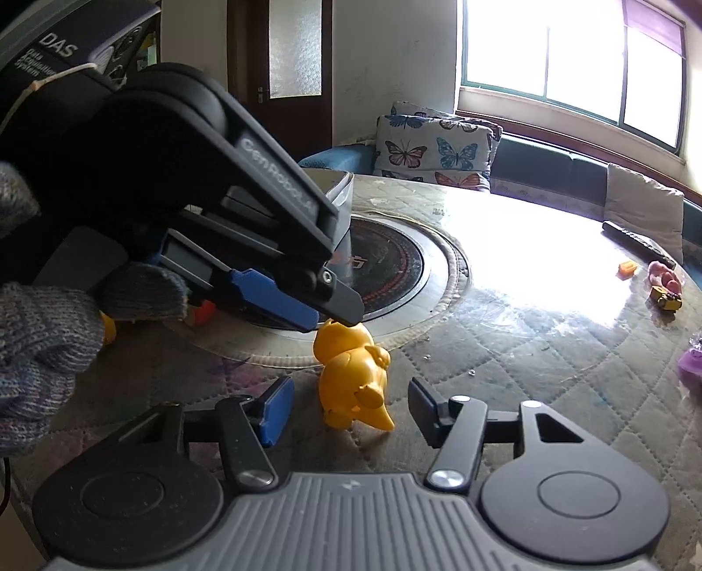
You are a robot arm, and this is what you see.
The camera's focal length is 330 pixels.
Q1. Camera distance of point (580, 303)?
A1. Roughly 283 mm from the viewpoint.

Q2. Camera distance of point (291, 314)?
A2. Roughly 190 mm from the viewpoint.

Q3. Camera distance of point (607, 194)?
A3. Roughly 1333 mm from the viewpoint.

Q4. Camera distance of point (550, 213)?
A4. Roughly 506 mm from the viewpoint.

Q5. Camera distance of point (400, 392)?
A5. Roughly 203 mm from the viewpoint.

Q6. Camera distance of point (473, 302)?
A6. Roughly 282 mm from the viewpoint.

